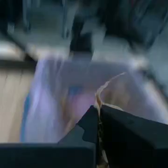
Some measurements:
**Question:** Find the distance between the surface at <124, 122> and the camera. Reply in plain English.
**Answer:** It's roughly 6.7 centimetres from the lens.

**Question:** Depth estimate for the surface at <121, 126>, please. Reply in plain English.
**Answer:** About 6.8 centimetres.

**Question:** is the surface at <31, 40> behind the surface at <124, 127> depth-wise
**Answer:** yes

**Question:** Is it the surface at <0, 112> or the surface at <79, 131> that's farther from the camera? Reply in plain English.
**Answer:** Farther: the surface at <0, 112>

**Question:** Given 32 centimetres, is the surface at <12, 131> nearer the camera than that?
**Answer:** no

